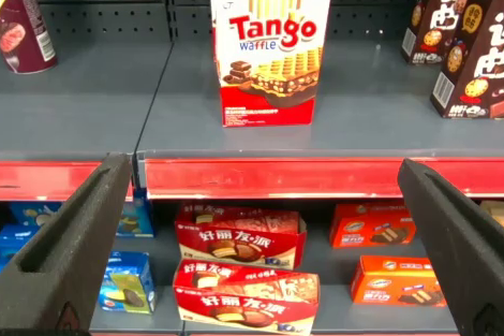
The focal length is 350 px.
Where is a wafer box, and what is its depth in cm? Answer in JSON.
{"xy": [269, 55], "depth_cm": 31.7}
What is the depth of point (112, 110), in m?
0.401
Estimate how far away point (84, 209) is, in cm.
9.3
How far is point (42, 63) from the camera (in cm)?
47.3
